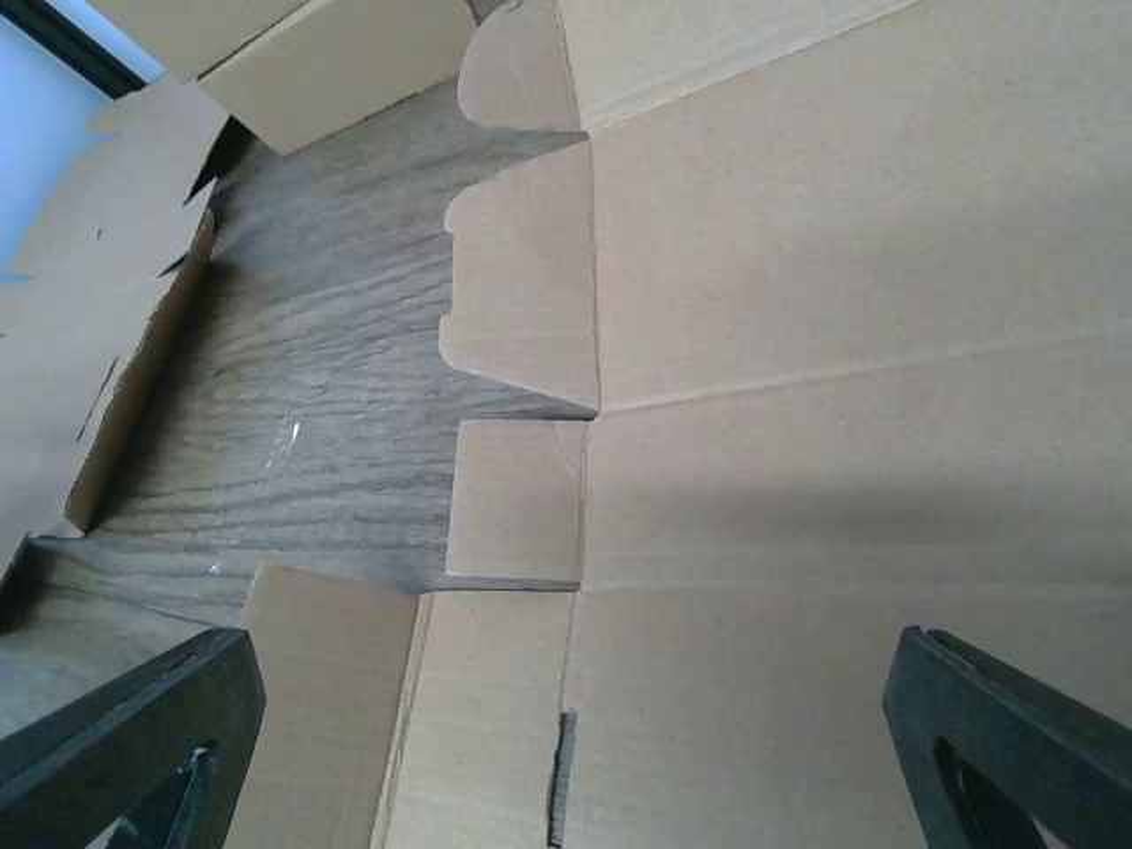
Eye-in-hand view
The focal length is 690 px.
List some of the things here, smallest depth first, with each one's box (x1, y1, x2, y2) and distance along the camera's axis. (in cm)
flattened cardboard box: [343, 0, 1132, 849]; 18.0 cm
flattened cardboard box: [0, 78, 228, 580]; 52.1 cm

